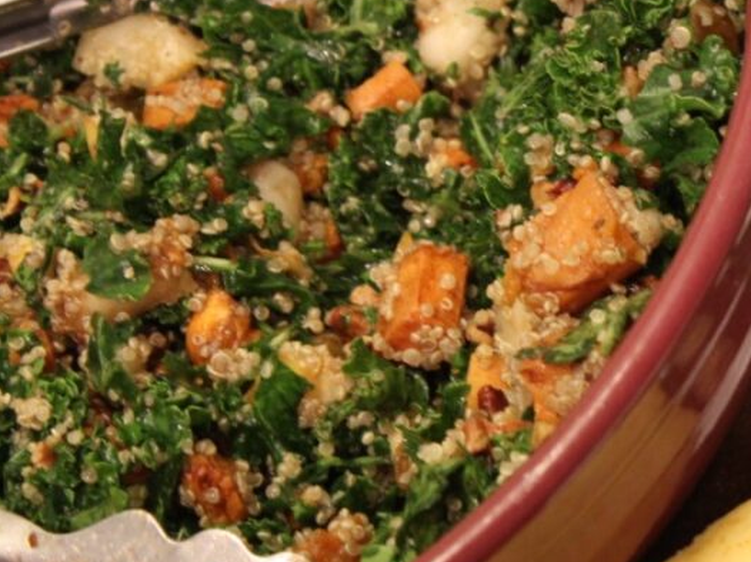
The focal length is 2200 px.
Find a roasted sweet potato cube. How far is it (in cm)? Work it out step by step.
Pixel: (576, 247)
Edges: (506, 295), (631, 208)
Size in pixels = sqrt((631 - 506)^2 + (295 - 208)^2) = 152 px
True size ≈ 2.3 cm
Distance = focal length * true size / size in pixels = 2200 * 2.3 / 152 = 33.3 cm
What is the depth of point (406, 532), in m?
0.34
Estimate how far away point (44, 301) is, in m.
0.36
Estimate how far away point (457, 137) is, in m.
0.37
